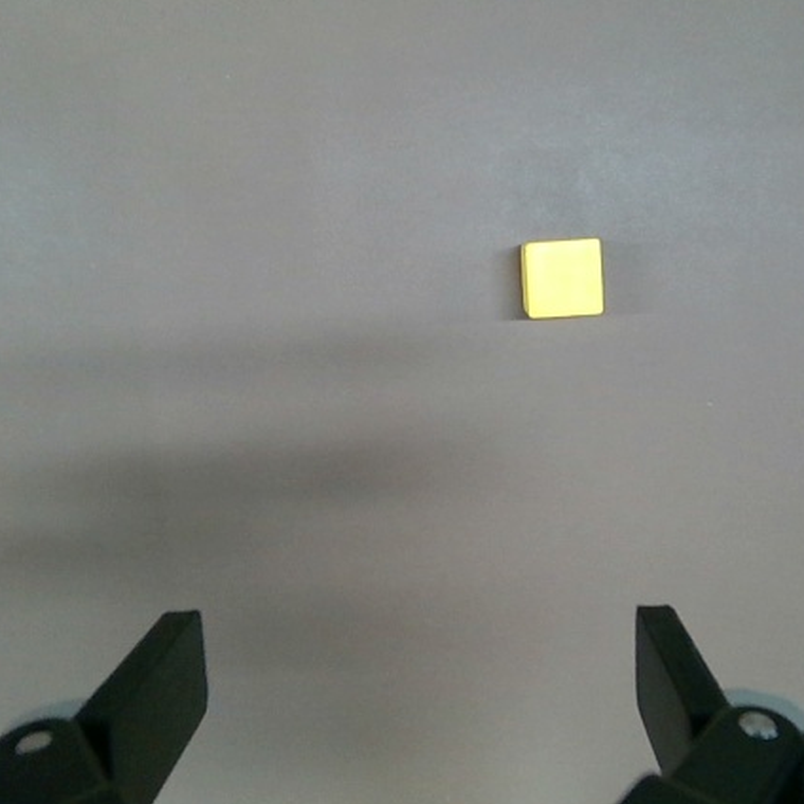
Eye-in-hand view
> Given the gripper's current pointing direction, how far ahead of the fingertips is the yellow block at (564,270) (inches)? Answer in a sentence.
Moving straight along its axis, the tool tip reaches the level of the yellow block at (564,270) after 12.9 in.
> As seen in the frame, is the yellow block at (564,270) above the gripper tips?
Yes.
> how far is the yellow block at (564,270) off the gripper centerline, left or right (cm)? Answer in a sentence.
The TCP must translate sideways to align with the yellow block at (564,270), by 7.6 cm to the right.
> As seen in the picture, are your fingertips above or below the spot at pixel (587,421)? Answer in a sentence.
In the picture, the fingertips are below the spot at pixel (587,421).
